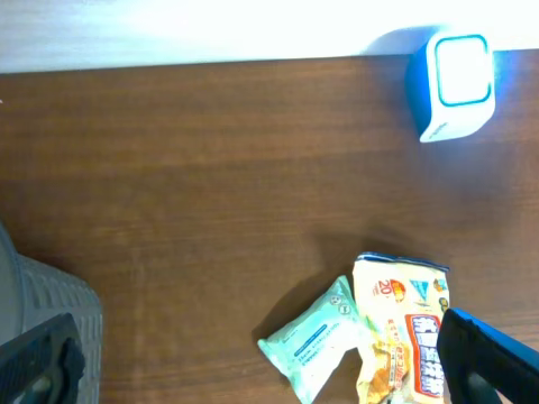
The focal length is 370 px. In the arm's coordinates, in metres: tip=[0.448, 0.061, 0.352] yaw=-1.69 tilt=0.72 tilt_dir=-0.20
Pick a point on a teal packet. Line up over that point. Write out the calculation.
Teal packet: at (307, 347)
Going straight down, the gripper lands at: (239, 306)
Gap right in the image ≈ 0.079 m
Gap up in the image ≈ -0.044 m
Image right, in the arm's axes = (cos(yaw), sin(yaw)) = (cos(-1.69), sin(-1.69)) = (-0.119, -0.993)
Image up, in the arm's axes = (-sin(yaw), cos(yaw)) = (0.993, -0.119)
Move = gap right × image right + gap up × image up = 0.079 × (-0.119, -0.993) + (-0.044) × (0.993, -0.119) = (-0.053, -0.073) m
Target = tip + move = (0.448, 0.061) + (-0.053, -0.073) = (0.395, -0.012) m
Distance to move = √((-0.053)² + (-0.073)²) = 0.090 m
Lined up before the move (within 0.02 m)? 0.090 ≥ 0.02, so no
